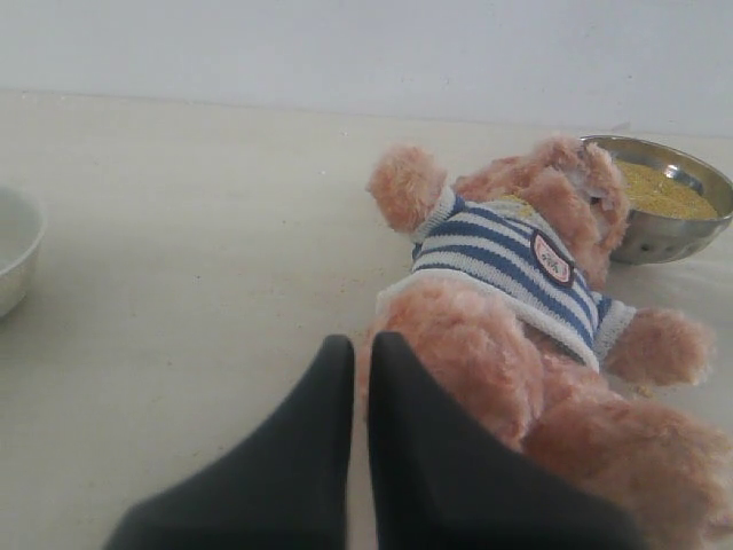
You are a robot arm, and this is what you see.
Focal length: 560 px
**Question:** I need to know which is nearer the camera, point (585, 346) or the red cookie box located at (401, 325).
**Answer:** no red cookie box visible

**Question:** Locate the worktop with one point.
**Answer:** (173, 229)

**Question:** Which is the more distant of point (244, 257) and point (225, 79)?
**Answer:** point (225, 79)

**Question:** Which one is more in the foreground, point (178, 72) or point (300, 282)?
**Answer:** point (300, 282)

